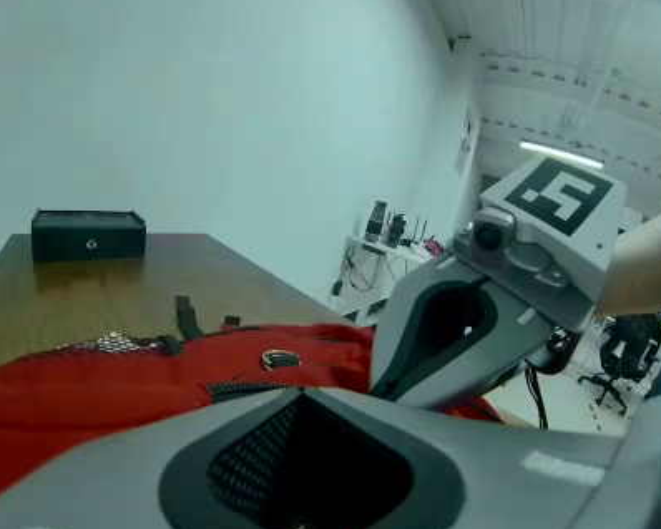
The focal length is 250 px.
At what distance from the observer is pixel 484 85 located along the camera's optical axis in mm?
2396

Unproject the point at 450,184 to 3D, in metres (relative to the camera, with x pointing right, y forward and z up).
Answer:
(1.154, 2.281, 0.752)

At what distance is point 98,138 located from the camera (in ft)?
1.407

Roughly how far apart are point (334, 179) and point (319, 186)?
11.9 cm

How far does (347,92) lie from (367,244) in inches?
32.45

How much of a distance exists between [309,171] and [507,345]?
1.096 metres

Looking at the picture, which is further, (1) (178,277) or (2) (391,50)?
(2) (391,50)

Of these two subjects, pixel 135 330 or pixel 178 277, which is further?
pixel 178 277

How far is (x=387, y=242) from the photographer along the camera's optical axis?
153.6 cm

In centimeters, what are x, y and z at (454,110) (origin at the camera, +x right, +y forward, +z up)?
(116.6, 204.0, 140.0)

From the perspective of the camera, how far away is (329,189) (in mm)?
1253

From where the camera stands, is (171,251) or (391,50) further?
(391,50)

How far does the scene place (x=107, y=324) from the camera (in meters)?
0.253

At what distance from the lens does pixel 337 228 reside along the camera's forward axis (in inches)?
56.60

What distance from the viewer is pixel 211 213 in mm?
783

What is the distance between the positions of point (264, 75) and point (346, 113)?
51.0cm

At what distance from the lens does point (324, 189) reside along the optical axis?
1.221 metres

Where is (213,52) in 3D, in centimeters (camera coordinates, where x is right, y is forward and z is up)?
(-32.4, 56.8, 64.5)

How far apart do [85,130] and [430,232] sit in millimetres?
2428

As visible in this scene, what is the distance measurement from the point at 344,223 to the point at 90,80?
1.308 meters

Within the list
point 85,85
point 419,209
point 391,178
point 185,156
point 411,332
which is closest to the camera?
point 411,332

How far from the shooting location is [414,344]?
5.40 inches

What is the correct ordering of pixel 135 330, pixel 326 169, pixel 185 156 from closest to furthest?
pixel 135 330 < pixel 185 156 < pixel 326 169
